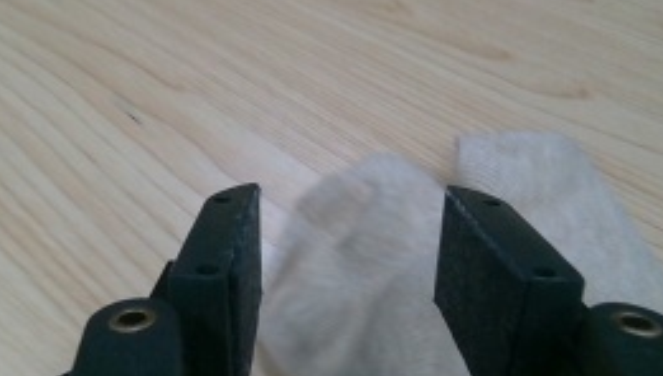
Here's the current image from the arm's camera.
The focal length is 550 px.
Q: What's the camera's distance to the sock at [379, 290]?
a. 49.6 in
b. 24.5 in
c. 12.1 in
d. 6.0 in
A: d
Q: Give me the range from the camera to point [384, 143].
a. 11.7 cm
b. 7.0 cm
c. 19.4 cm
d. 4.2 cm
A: c
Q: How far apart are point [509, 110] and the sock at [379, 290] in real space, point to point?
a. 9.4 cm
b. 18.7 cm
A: a
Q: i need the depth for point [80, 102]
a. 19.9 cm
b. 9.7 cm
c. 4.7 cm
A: a
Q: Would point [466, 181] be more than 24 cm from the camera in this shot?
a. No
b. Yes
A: a
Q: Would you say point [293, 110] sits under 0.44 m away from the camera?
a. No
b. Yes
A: b
